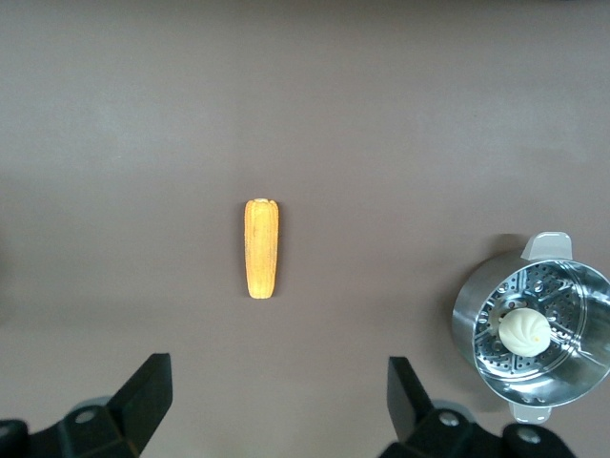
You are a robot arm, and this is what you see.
What distance separates point (464, 51) from the camera (centimetres)? Number only.
=> 56.6
Need depth of point (181, 177) from the camera. (Unit: centimetres) Number only.
=> 57.8
Next, the distance between the corn at pixel (262, 248) and point (166, 220). (Unit: centimetres) Number only.
=> 16.7
The corn at pixel (262, 248) is how far from the camera (centimetres)? Number only.
=> 55.3
Is the gap between the camera and point (166, 220) smaller than 100 cm? Write 1 for yes and 0 for no.
=> 1
